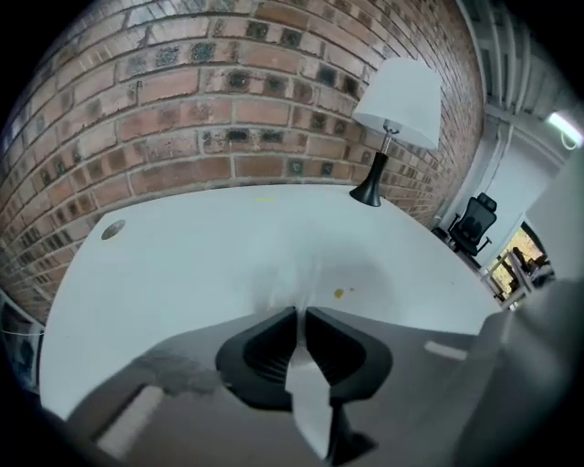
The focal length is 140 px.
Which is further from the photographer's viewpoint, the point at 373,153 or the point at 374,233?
the point at 373,153

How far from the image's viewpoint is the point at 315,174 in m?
0.35

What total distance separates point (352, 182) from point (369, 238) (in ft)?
0.95

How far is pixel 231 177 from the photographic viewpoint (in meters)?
0.26

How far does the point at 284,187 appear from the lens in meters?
0.32

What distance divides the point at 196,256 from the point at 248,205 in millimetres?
127

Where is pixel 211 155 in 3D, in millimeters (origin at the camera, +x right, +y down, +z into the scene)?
(-162, -160, 215)

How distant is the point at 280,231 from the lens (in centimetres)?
19.1

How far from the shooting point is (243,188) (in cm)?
28.1

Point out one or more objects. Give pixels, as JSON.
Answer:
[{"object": "white tabletop", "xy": [164, 264]}, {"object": "tissue", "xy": [310, 400]}]

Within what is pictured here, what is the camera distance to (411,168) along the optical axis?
0.52m

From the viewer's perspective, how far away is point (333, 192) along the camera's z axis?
34.3 centimetres

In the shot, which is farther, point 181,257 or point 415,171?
point 415,171

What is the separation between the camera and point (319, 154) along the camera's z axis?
31.2 centimetres

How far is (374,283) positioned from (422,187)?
1.01 meters

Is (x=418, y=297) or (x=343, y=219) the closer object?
(x=418, y=297)

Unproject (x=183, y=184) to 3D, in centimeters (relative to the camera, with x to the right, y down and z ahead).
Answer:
(-22.6, -11.0, 22.2)

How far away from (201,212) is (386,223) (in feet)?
1.16
